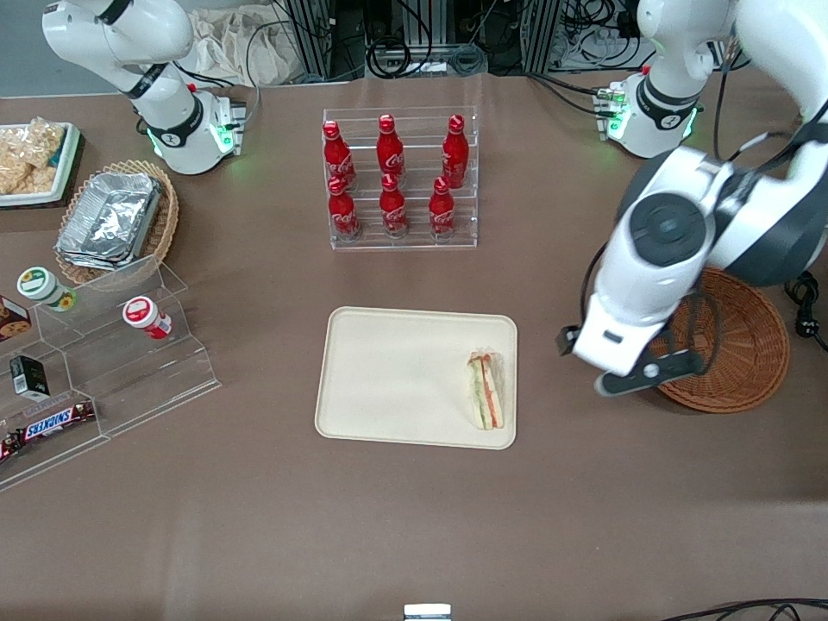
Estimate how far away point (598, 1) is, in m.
2.302
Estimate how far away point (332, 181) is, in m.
1.042
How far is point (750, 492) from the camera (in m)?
0.984
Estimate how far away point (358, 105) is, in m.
1.319
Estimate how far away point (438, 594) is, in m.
0.946
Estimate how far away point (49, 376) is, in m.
1.121
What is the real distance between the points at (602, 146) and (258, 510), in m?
1.049
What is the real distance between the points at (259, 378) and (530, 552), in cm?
59.5
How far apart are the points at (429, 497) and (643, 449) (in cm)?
39.8
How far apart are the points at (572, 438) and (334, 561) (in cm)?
47.6
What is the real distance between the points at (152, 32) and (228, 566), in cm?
92.1
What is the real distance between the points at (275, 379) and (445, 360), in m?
0.335
